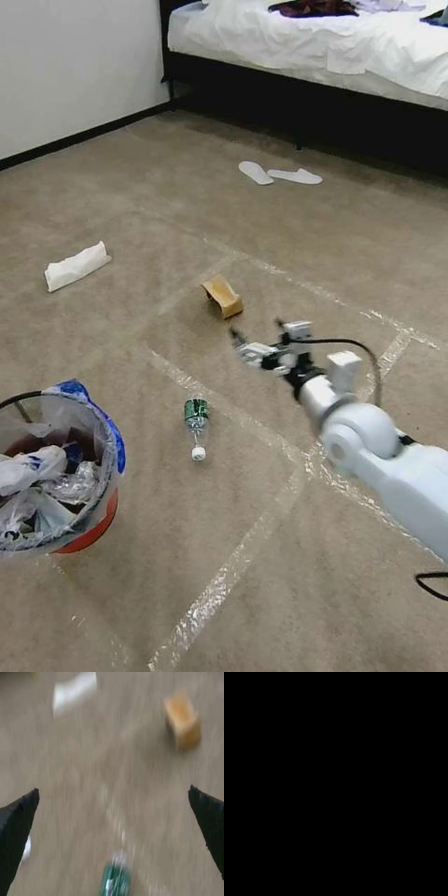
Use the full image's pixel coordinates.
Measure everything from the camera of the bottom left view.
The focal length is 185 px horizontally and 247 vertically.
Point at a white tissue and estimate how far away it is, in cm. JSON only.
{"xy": [75, 690], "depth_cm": 89.6}
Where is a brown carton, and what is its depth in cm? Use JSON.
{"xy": [183, 724], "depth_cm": 54.2}
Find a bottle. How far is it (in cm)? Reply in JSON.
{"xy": [115, 885], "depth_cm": 37.7}
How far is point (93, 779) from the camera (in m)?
0.60
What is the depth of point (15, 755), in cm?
74.9
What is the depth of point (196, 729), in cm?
55.0
